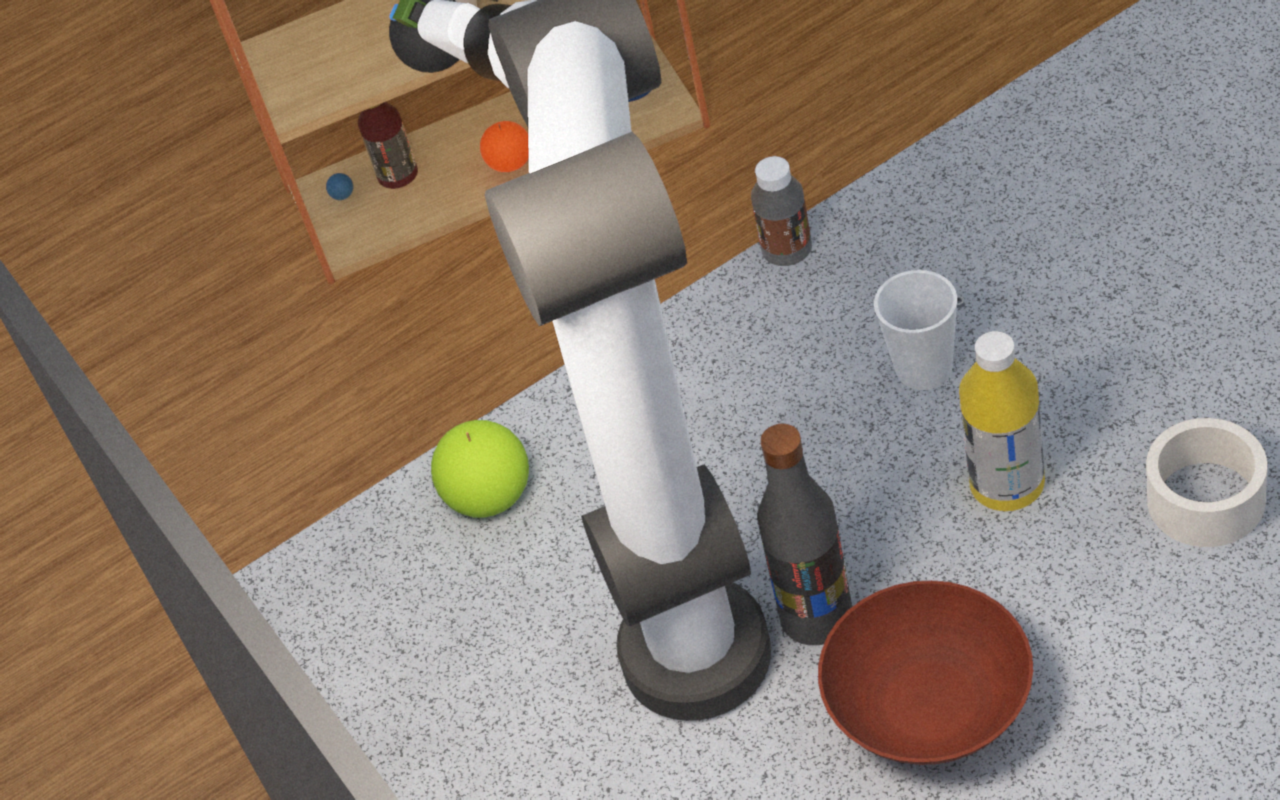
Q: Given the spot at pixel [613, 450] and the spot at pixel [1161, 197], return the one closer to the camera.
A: the spot at pixel [613, 450]
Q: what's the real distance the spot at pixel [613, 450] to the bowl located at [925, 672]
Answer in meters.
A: 0.4 metres
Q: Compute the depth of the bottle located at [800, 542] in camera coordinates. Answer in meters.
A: 1.9 metres
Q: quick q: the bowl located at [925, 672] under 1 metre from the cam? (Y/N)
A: N
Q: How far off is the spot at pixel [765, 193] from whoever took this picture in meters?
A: 2.2 metres
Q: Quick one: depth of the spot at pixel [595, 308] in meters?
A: 1.6 metres
